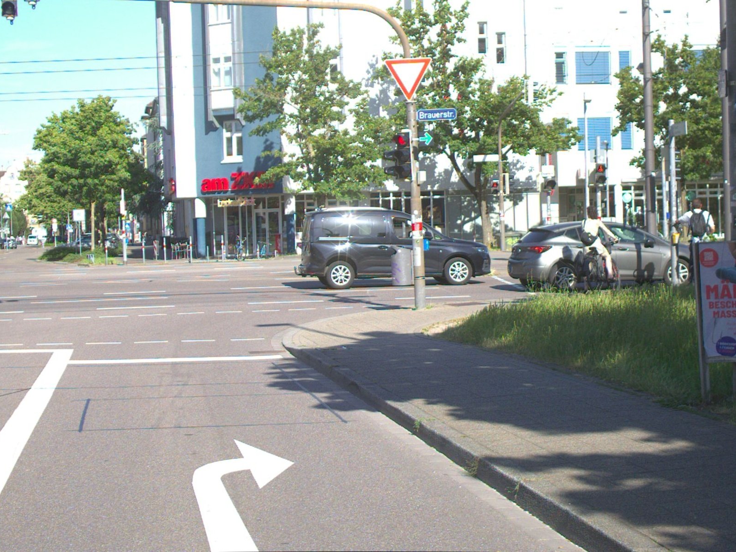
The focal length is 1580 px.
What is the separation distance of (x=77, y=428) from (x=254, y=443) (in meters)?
1.83

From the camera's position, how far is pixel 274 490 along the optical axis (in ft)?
31.3

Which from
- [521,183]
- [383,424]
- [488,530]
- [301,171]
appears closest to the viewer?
[488,530]

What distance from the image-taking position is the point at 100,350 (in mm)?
21515

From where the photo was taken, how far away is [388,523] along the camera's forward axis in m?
8.41

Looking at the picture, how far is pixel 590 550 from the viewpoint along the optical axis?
7.60m

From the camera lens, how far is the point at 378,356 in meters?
18.1

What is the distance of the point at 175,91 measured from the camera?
79087 mm

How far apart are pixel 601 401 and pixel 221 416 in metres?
3.25

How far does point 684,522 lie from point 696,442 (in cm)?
248

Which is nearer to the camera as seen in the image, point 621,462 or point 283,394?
point 621,462

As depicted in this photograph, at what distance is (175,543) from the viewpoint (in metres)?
8.09

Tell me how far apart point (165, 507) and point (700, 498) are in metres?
2.98

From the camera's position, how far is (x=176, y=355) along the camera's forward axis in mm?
20638

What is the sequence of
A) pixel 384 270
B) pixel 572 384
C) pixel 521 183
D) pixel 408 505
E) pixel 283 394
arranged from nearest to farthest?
pixel 408 505 → pixel 572 384 → pixel 283 394 → pixel 384 270 → pixel 521 183

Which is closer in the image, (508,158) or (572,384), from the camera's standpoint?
(572,384)

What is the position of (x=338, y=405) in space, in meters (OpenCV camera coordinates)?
(-0.27, 1.16, 14.30)

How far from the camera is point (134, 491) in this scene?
9602 mm

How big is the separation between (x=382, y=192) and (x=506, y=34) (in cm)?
996

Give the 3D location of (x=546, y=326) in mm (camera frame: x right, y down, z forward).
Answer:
(2027, 570, 17914)

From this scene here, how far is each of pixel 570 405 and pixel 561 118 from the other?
67.5 metres

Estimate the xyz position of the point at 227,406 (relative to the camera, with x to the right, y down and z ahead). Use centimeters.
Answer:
(-128, 118, 1431)
